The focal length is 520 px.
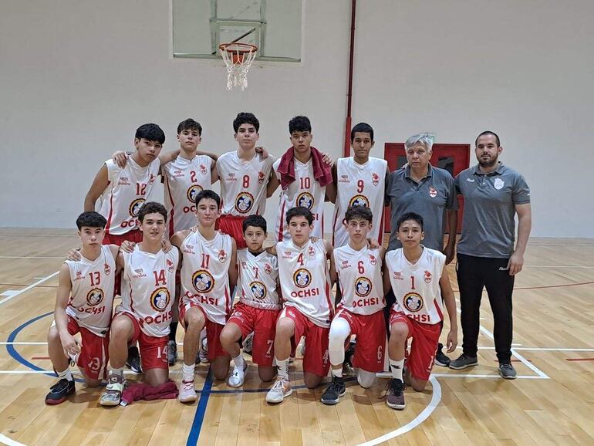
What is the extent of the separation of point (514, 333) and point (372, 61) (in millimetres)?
7732

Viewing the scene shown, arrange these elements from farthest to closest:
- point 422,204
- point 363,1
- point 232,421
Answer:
point 363,1 > point 422,204 > point 232,421

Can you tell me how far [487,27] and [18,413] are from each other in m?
11.3

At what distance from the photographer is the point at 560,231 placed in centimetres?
1185

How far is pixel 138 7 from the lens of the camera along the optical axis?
35.7ft

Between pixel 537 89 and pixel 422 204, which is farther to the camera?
pixel 537 89

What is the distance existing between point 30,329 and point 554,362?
4.63 m

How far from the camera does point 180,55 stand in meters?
11.0

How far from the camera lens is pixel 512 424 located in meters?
3.15

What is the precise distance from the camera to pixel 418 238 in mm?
3531

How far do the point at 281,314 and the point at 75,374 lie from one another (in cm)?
161

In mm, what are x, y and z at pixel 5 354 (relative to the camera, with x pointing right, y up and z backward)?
(-2348, -1058, -4164)

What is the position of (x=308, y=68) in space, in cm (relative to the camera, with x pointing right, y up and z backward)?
(26, 333, -1116)

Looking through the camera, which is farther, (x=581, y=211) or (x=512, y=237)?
(x=581, y=211)

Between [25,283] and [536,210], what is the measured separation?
34.0 ft

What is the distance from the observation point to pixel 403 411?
10.9 ft

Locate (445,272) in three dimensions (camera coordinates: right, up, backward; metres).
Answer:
(1.06, -0.36, -3.70)

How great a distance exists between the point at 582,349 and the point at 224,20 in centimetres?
884

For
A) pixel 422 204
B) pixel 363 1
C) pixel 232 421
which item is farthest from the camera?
pixel 363 1

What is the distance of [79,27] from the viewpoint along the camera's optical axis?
10945mm

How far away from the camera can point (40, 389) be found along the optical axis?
355 centimetres

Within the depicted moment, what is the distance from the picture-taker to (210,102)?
11125mm

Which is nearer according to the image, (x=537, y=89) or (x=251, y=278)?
(x=251, y=278)
